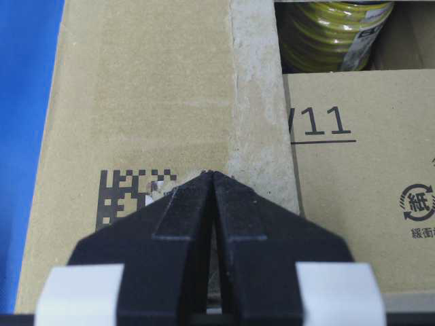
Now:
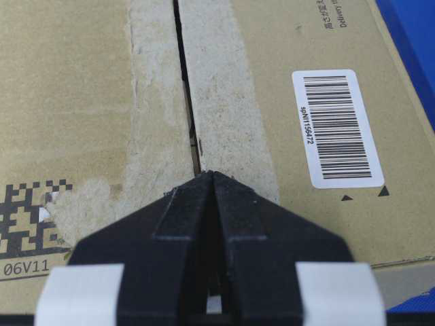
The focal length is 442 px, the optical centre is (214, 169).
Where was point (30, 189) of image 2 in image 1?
[137, 177]
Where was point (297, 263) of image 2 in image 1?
on the gripper
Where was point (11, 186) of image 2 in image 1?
[118, 172]
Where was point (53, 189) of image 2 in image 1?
[158, 178]
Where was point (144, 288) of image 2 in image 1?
on the gripper
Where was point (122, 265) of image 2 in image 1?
on the gripper
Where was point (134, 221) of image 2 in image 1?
on the gripper
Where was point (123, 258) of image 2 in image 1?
on the gripper
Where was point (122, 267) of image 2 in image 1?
on the gripper
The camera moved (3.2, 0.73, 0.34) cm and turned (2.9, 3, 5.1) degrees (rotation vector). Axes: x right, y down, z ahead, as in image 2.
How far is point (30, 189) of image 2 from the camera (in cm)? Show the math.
Same point in image 1: (137, 177)
Lens distortion: small
With the camera's turn undone = (137, 177) rotated by (-2.9, -3, -5.1) degrees = (115, 208)
Shift in x = 115 - 30 = 85 px
Pixels from centre = 115 - 214 = -99 px
Depth = (focal length · move right - pixels from centre · move ahead) / shift = (442 · 3.2 - (-99) · 0.34) / 85 = (1414.4 - (-33.66)) / 85 = 1448.06 / 85 = 17.0 cm
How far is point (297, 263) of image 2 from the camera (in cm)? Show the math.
Same point in image 1: it moves with the camera, so can't triangulate
Estimated depth ≈ 8.4 cm
